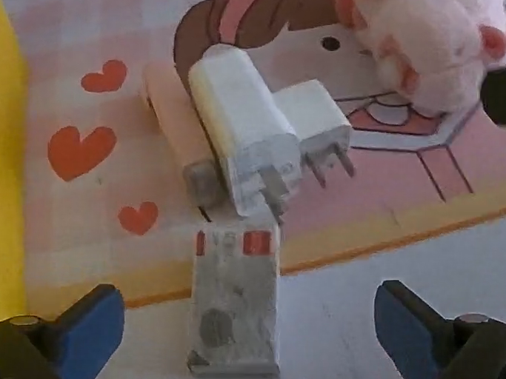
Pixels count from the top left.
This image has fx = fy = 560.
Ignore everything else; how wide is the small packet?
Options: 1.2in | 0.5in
1.2in
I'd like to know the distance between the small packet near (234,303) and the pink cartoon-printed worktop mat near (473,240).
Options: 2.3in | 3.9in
3.9in
